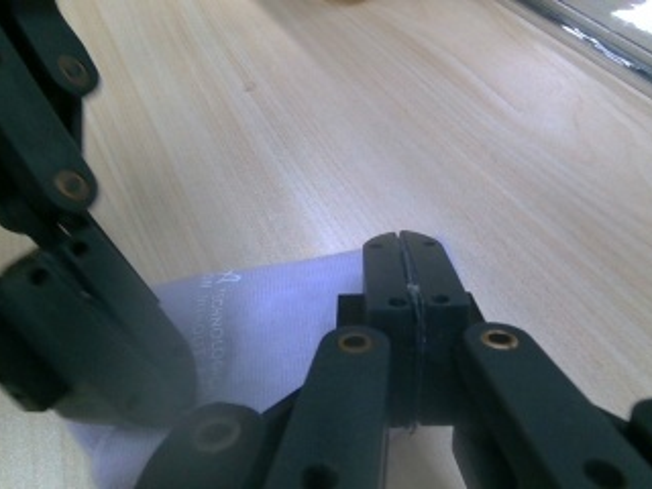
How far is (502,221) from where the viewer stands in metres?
0.14

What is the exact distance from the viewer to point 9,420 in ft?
0.42

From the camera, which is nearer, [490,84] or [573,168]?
[573,168]

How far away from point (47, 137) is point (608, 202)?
0.15 m

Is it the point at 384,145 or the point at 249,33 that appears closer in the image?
the point at 384,145

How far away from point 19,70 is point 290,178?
0.09 m

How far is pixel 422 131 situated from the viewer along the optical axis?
0.537 feet

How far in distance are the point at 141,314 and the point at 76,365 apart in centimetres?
1.4

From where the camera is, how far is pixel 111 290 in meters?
0.08

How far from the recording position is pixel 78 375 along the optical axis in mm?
76

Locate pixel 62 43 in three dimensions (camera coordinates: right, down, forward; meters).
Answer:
(-0.049, -0.037, 0.086)

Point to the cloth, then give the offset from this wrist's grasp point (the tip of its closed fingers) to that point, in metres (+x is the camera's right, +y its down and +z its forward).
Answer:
[265,314], offset (-0.031, 0.010, -0.009)

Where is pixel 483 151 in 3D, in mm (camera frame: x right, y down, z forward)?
(57, -33, 154)

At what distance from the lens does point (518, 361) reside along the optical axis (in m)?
0.06

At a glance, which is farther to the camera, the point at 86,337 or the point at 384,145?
the point at 384,145

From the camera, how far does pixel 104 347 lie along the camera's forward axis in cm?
8.0

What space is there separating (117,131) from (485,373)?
7.11 inches

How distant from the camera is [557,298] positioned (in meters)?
0.12
